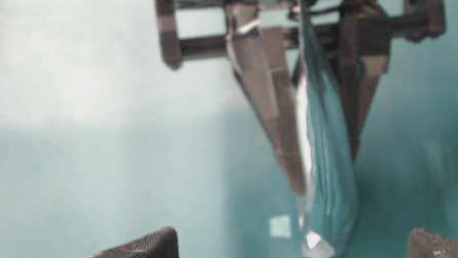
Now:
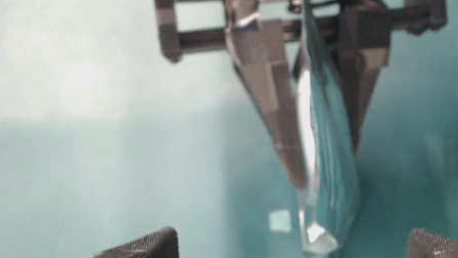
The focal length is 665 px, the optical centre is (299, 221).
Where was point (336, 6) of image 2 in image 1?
[336, 14]
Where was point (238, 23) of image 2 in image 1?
[239, 30]
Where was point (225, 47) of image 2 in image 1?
[226, 54]
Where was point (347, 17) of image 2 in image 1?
[346, 25]
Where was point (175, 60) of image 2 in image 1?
[176, 67]
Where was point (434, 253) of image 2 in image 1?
on the gripper
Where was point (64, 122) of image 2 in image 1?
[66, 128]
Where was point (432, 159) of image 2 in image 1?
[432, 165]
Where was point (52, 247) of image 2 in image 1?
[53, 252]
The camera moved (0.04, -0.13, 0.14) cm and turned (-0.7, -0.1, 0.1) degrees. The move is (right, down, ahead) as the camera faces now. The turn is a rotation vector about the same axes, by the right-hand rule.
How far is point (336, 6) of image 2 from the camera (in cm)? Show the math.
Same point in image 1: (336, 14)
Lens distortion: small
With the camera's turn undone = (336, 14) rotated by (0.7, 0.1, -0.1) degrees = (337, 5)
Disparity in x = 337 - 336 = 1 px, too small to triangulate
Depth: about 37.0 cm
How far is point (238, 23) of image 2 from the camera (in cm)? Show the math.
Same point in image 1: (239, 30)
Lens distortion: small
With the camera's turn undone = (239, 30) rotated by (0.7, 0.1, -0.1) degrees = (240, 21)
Disparity in x = 240 - 238 = 2 px, too small to triangulate
Depth: about 33.4 cm
